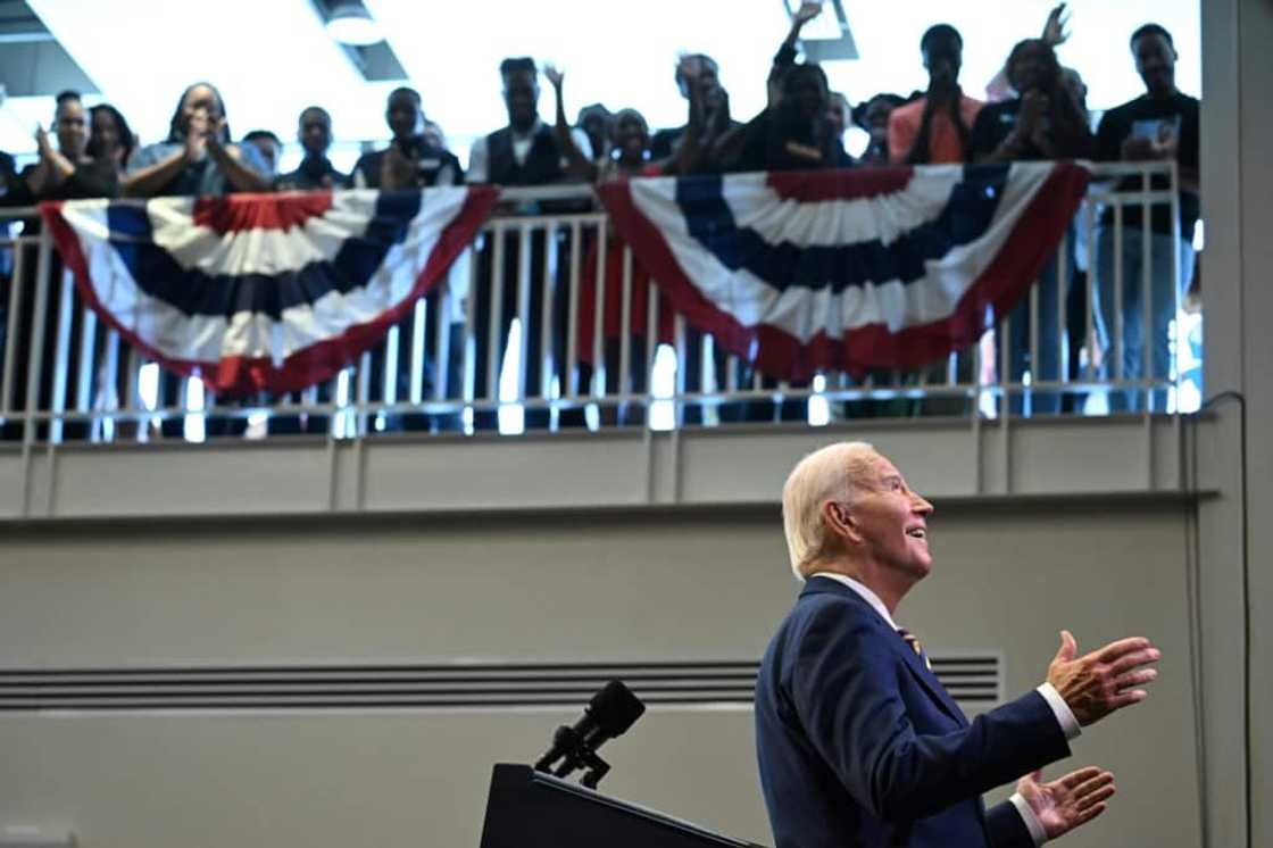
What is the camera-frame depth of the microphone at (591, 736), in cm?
340.4
